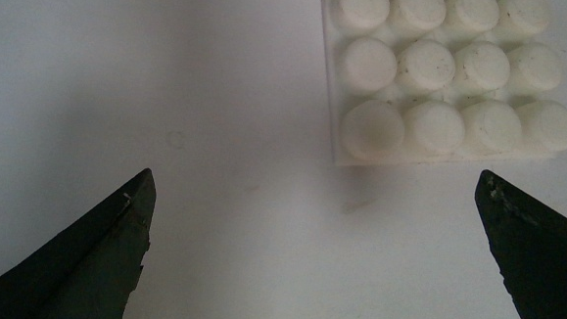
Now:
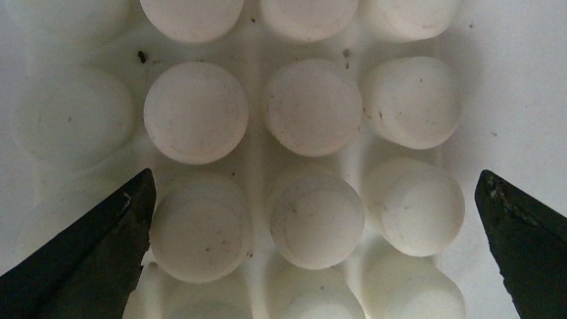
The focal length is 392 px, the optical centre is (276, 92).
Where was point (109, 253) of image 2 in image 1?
on the gripper
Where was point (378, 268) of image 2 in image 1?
[527, 97]
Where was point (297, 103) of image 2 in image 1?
out of view
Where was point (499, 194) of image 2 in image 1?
on the gripper
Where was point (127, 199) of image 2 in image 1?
on the gripper
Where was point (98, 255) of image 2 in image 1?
on the gripper
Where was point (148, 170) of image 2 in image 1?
on the gripper
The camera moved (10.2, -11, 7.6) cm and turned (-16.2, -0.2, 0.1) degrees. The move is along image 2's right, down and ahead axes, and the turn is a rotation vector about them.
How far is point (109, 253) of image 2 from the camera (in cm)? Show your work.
In image 1: it moves with the camera, so can't triangulate
Depth by eye: about 7.8 cm
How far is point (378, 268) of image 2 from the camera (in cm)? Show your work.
In image 1: (527, 97)
Lens distortion: small
With the camera's turn undone = (527, 97) rotated by (16.2, 0.2, -0.1) degrees = (538, -17)
Shift in y = -17 - 268 = -285 px
Pixels from centre = -17 - 92 = -109 px
Depth = (focal length * move down - pixels from centre * move ahead) / shift = (392 * (-11) - (-109) * 7.6) / (-285) = (-4312 - (-828.4)) / (-285) = -3483.6 / (-285) = 12.2 cm
